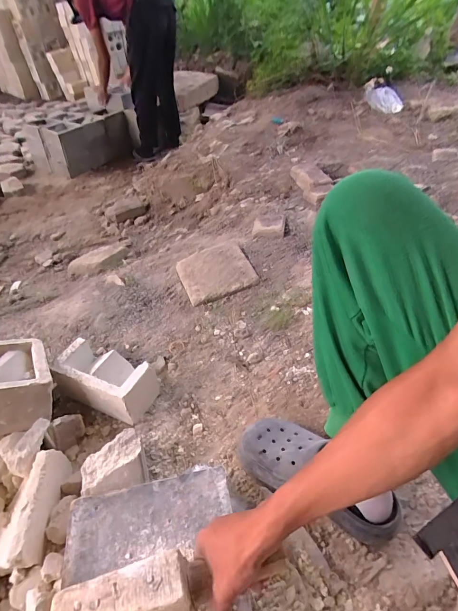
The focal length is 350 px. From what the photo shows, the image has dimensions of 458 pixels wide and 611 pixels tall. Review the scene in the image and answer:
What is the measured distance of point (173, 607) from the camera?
1.165 ft

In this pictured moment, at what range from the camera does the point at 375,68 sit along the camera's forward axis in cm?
215.6

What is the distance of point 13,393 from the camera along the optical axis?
621mm

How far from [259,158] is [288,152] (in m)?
0.144

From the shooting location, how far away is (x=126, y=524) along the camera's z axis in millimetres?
520

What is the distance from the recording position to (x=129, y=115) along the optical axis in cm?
228.3

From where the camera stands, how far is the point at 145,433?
0.707m

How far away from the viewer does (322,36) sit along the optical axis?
7.451 feet

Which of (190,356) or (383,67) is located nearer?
(190,356)

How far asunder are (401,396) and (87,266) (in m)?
1.240

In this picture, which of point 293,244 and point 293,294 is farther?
point 293,244

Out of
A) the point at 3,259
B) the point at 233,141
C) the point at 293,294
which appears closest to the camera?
the point at 293,294

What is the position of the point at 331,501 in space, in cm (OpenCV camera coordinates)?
(10.3, 19.7, 35.4)

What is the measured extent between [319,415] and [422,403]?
391 millimetres

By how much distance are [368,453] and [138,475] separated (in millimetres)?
394

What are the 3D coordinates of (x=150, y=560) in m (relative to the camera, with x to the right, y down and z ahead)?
(-0.085, 0.277, 0.380)

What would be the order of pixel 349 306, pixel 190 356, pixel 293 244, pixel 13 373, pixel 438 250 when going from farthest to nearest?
pixel 293 244 → pixel 190 356 → pixel 13 373 → pixel 349 306 → pixel 438 250

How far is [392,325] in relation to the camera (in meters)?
0.387

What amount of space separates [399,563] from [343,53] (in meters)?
2.621

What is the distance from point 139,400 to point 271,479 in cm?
33.4

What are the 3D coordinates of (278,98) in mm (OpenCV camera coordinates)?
(288, -1208, 2089)

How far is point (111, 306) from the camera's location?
1.005 metres

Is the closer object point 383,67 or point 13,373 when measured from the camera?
point 13,373
